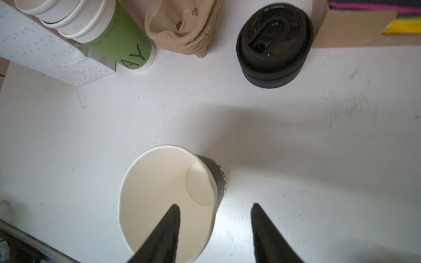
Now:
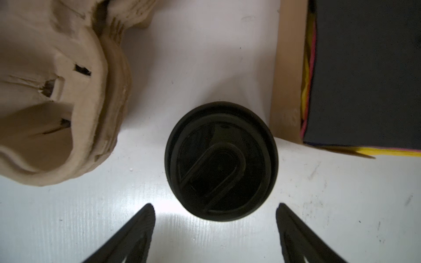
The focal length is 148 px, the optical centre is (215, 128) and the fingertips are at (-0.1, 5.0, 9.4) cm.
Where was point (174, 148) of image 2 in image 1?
[245, 26]
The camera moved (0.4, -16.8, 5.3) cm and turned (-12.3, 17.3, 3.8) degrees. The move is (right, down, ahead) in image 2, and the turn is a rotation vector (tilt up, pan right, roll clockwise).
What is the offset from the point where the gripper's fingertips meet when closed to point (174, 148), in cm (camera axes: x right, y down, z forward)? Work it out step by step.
In image 1: (245, 26)
Lens distortion: small, but non-square pixels can throw off triangulation
Depth by eye ≈ 10.8 cm
Right of the camera = (x - centre x) · depth / focal length = (174 - 215) · 10.8 / 148 = -3.0 cm
Down from the camera = (y - centre y) · depth / focal length = (148 - 128) · 10.8 / 148 = 1.5 cm
Offset = (right, down, depth) - fingertips = (-3.0, 1.5, 10.8) - (-0.1, 5.0, 9.4) = (-2.9, -3.5, 1.4) cm
Between the fingers? no
